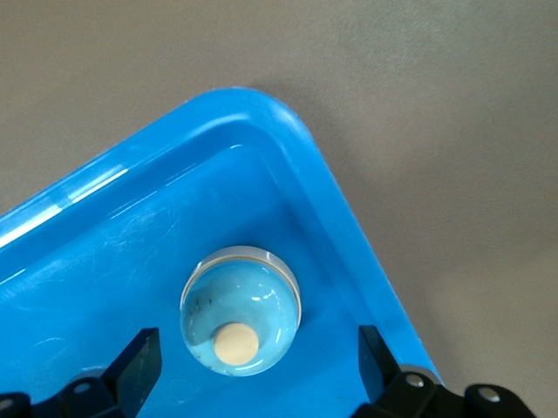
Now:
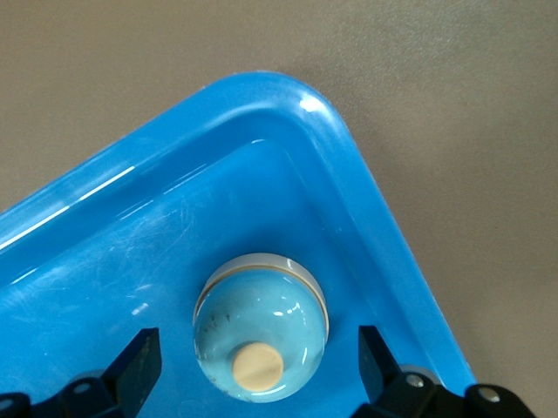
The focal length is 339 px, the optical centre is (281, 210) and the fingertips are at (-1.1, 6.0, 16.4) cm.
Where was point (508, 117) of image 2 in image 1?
[457, 124]
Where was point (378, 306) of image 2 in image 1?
[345, 292]
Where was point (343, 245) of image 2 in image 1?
[314, 238]
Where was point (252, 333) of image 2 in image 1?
[231, 315]
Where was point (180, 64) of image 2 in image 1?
[166, 77]
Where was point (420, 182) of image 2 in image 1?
[381, 182]
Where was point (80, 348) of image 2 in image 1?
[79, 334]
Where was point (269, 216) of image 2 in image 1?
[248, 213]
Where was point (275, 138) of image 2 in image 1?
[251, 143]
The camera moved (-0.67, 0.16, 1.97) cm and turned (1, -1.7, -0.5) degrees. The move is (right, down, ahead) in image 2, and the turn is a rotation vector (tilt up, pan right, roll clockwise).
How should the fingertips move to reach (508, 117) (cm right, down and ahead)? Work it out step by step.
Same point in image 1: (457, 124)
Lens distortion: small
Corrected for the turn = (457, 124) rotated by (-1, 1.7, 0.5) degrees = (470, 131)
Disparity in x = 470 - 508 = -38 px
Pixels from centre = 470 - 281 = 189 px
Depth = (focal length · move right - pixels from centre · move ahead) / disparity = (339 · (-0.67) - 189 · 1.97) / (-38) = (-227.13 - 372.33) / (-38) = -599.46 / (-38) = 15.8 cm
Right of the camera ≈ 10.8 cm
Down from the camera ≈ -4.4 cm
Offset = (right, down, depth) - fingertips = (10.8, -4.4, 15.8) - (-1.1, 6.0, 16.4) = (11.9, -10.4, -0.6) cm
Between the fingers? no
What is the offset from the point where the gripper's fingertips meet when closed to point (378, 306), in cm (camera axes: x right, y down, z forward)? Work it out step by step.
Same point in image 1: (345, 292)
Lens distortion: small
Corrected for the turn = (345, 292) rotated by (-1, 1.7, 0.5) degrees = (355, 299)
Disparity in x = 355 - 378 = -23 px
Pixels from centre = 355 - 281 = 74 px
Depth = (focal length · move right - pixels from centre · move ahead) / disparity = (339 · (-0.67) - 74 · 1.97) / (-23) = (-227.13 - 145.78) / (-23) = -372.91 / (-23) = 16.2 cm
Right of the camera = (x - centre x) · depth / focal length = (378 - 281) · 16.2 / 339 = 4.6 cm
Down from the camera = (y - centre y) · depth / focal length = (306 - 210) · 16.2 / 339 = 4.6 cm
Offset = (right, down, depth) - fingertips = (4.6, 4.6, 16.2) - (-1.1, 6.0, 16.4) = (5.7, -1.4, -0.2) cm
Between the fingers? no
